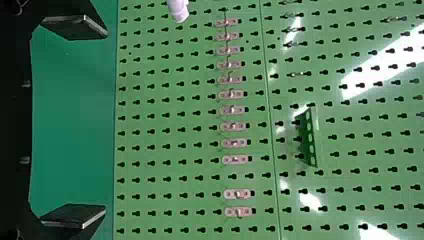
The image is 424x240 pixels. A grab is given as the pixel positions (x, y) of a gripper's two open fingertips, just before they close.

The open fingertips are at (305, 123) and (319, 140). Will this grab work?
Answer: No

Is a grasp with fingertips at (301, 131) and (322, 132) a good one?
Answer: Yes

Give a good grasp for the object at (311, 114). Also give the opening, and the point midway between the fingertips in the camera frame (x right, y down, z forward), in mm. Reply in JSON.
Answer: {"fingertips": [[301, 137], [324, 136]], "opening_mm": 60, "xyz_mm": [273, 42, 589]}

